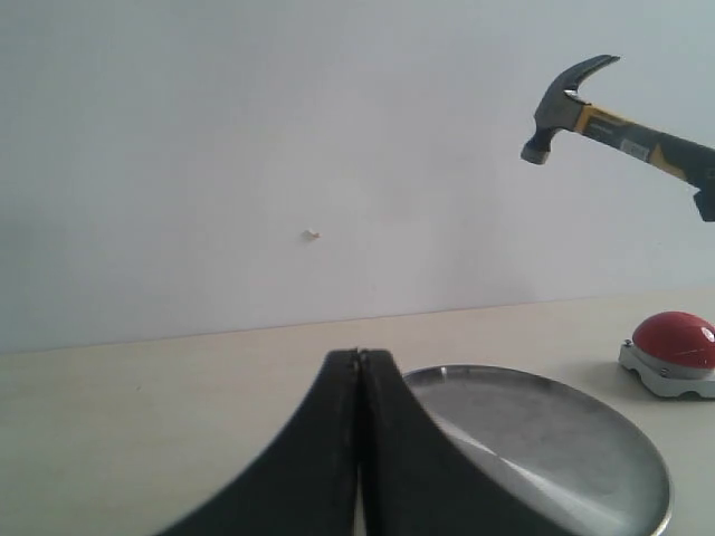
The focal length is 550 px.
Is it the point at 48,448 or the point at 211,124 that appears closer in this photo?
the point at 48,448

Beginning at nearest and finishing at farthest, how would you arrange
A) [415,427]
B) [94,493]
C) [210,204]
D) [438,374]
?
[415,427], [94,493], [438,374], [210,204]

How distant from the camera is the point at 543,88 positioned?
0.700m

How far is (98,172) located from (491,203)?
479 mm

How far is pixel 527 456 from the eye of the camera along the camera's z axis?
46.8cm

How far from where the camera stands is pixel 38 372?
1.971 feet

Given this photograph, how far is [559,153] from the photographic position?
0.735 metres

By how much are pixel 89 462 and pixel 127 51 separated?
0.393 meters

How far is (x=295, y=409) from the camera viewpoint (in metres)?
0.537

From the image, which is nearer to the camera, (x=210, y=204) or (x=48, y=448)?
(x=48, y=448)

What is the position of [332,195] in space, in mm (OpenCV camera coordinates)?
(-28, -58, 675)

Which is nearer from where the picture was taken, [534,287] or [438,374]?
[438,374]

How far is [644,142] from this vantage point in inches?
20.20

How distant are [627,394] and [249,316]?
43.9cm

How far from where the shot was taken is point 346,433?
0.083 meters

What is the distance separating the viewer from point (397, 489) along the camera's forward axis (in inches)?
2.67

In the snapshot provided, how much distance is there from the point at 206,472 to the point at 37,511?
0.120 metres

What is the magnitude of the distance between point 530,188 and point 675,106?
0.230m

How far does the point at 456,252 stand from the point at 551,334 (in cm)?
15.9

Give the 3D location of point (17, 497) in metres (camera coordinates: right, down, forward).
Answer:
(-0.254, 0.192, 0.417)

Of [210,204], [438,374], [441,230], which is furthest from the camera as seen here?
[441,230]

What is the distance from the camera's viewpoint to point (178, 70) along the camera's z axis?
58.7cm

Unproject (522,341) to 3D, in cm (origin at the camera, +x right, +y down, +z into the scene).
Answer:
(20.8, 12.2, 68.8)
